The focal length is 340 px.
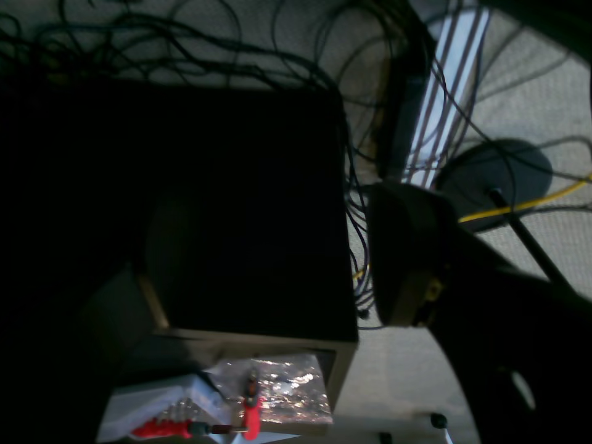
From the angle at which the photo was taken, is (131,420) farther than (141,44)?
No

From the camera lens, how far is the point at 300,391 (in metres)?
0.288

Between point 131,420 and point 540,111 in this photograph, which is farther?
point 540,111

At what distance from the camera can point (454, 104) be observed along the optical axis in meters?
0.593

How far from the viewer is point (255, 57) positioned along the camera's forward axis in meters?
0.601

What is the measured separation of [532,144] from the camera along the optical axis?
651mm

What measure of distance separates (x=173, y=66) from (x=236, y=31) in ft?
0.453

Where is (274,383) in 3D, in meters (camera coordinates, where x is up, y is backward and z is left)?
(-0.137, -0.283, 0.018)

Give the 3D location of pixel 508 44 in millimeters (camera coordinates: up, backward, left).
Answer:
(294, -556, -351)

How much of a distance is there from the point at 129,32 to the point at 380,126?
19.18 inches

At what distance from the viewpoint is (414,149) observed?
2.093ft

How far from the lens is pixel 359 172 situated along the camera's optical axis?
2.413 ft

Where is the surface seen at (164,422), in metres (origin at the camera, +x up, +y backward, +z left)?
(-0.193, -0.318, 0.127)

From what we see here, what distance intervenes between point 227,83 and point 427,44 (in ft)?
1.155

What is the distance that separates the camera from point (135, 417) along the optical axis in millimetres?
286

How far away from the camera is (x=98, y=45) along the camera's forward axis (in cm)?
60.5

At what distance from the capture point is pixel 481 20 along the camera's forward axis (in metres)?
0.513

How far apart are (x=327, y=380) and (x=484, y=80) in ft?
1.912

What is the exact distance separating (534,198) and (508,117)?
0.194 meters

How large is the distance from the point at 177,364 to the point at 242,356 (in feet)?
0.220

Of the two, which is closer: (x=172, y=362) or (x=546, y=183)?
(x=172, y=362)
